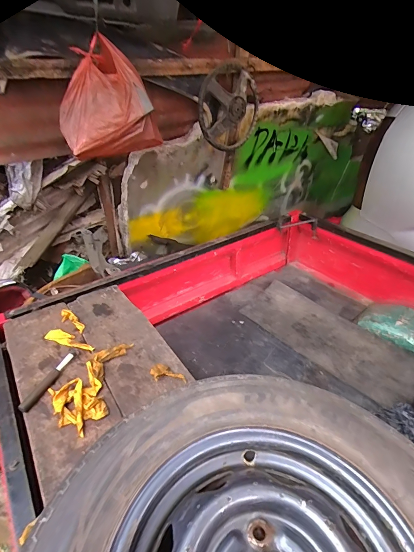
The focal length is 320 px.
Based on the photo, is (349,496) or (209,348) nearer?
(349,496)

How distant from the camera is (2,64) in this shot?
1126 mm

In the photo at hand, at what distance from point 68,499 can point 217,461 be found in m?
0.202

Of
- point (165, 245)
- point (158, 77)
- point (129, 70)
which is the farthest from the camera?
point (165, 245)

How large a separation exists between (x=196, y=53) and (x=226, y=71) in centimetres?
15.3

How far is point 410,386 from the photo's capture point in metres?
1.034

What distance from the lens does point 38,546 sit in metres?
0.363

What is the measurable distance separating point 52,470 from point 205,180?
1.604 meters

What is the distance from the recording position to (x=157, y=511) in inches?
16.52

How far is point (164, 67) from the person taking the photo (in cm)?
138.9

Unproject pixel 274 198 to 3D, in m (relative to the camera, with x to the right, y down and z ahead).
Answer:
(0.479, -0.548, 2.258)

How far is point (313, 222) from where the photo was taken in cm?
152.2

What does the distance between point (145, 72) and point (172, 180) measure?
525 mm

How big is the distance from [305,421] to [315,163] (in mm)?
2127

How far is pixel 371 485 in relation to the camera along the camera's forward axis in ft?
1.367

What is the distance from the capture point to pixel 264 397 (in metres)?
0.512

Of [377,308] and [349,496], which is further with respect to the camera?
[377,308]

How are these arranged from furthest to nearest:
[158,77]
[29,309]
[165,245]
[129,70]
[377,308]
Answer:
[165,245] → [158,77] → [377,308] → [129,70] → [29,309]

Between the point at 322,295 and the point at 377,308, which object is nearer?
the point at 377,308

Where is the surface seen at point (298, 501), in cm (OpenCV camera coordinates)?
(11.6, 28.7, 40.6)

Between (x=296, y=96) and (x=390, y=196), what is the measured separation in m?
0.815

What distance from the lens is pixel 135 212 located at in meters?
1.754

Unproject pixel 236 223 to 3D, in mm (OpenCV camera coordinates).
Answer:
(201, -359, 2187)
